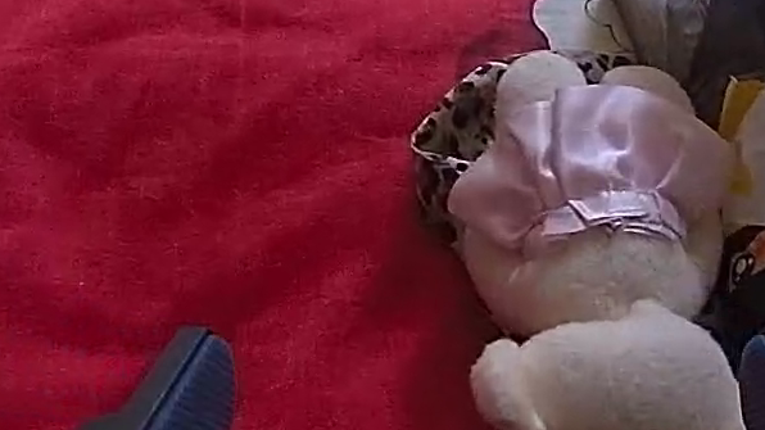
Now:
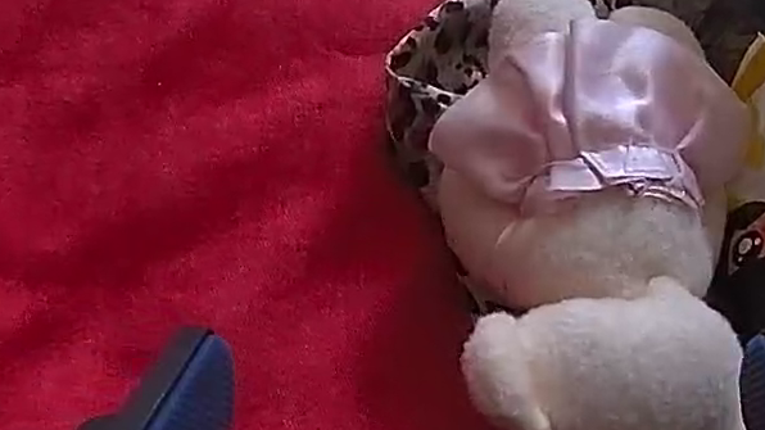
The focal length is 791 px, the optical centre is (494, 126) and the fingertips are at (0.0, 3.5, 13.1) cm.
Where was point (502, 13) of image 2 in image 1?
[503, 88]
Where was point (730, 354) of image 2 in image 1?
[708, 360]
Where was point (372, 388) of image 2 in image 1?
[418, 414]
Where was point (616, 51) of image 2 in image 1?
[597, 111]
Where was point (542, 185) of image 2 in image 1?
[538, 231]
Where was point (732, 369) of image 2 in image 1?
[713, 371]
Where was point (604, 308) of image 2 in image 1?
[592, 328]
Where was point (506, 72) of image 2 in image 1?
[504, 139]
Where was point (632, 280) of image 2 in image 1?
[616, 303]
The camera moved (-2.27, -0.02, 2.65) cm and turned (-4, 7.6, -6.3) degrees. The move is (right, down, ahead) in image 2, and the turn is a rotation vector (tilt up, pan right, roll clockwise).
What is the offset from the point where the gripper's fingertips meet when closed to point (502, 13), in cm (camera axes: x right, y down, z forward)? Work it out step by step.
In image 1: (503, 88)
Lens distortion: small
Corrected for the turn = (503, 88) rotated by (4, -7.6, 6.3) degrees = (405, 27)
Parallax in x = 405 - 502 = -97 px
Pixels from centre = 405 - 494 = -89 px
Depth = (focal length * move right - pixels from centre * move ahead) / parallax = (791 * (-2.27) - (-89) * 2.65) / (-97) = (-1795.57 - (-235.85)) / (-97) = -1559.72 / (-97) = 16.1 cm
Right of the camera = (x - centre x) * depth / focal length = (502 - 494) * 16.1 / 791 = 0.2 cm
Down from the camera = (y - centre y) * depth / focal length = (13 - 126) * 16.1 / 791 = -2.3 cm
From the fingertips = (right, down, depth) - fingertips = (0.2, -2.3, 16.1) - (0.0, 3.5, 13.1) = (0.2, -5.8, 3.0) cm
Would the fingertips close on that exact spot? no
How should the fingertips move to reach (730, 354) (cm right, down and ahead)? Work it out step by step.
In image 1: (708, 360)
Lens distortion: large, but it mostly cancels out here
Corrected for the turn = (708, 360) rotated by (4, -7.6, 6.3) degrees = (573, 312)
Parallax in x = 573 - 730 = -157 px
Pixels from centre = 573 - 494 = 79 px
Depth = (focal length * move right - pixels from centre * move ahead) / parallax = (791 * (-2.27) - 79 * 2.65) / (-157) = (-1795.57 - 209.35) / (-157) = -2004.92 / (-157) = 12.8 cm
Right of the camera: about 4.1 cm
Down from the camera: about 3.9 cm
From the fingertips = (right, down, depth) - fingertips = (4.1, 3.9, 12.8) - (0.0, 3.5, 13.1) = (4.1, 0.4, -0.3) cm
Would the fingertips close on that exact spot? maybe
